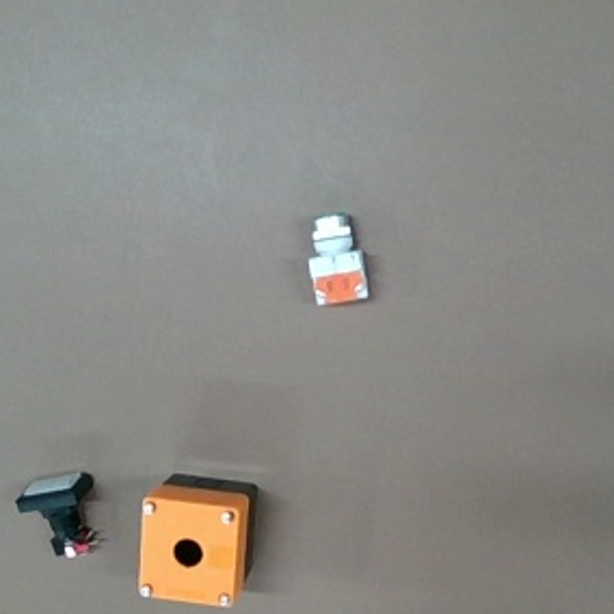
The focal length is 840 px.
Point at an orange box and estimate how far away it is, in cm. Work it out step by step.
Position in the image: (199, 519)
Opposite edges: (142, 535), (250, 545)
Apparent span = sqrt((250 - 142)^2 + (545 - 535)^2) = 108 px
Real span ≈ 7.8 cm
Distance from the camera = focal length * real span / apparent span = 840 * 7.8 / 108 = 60.7 cm
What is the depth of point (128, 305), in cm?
64.1
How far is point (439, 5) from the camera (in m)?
0.583
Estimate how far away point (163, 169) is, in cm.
62.0
